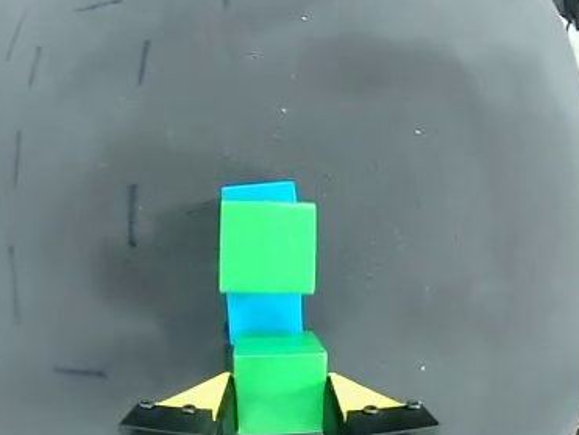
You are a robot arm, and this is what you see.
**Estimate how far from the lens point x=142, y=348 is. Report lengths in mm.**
149 mm

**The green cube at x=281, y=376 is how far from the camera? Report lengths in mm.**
101 mm

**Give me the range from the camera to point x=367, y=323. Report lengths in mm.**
164 mm

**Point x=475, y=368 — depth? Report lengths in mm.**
170 mm

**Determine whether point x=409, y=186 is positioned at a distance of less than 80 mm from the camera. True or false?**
false

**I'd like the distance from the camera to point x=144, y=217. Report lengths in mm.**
156 mm

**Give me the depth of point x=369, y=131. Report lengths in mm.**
174 mm

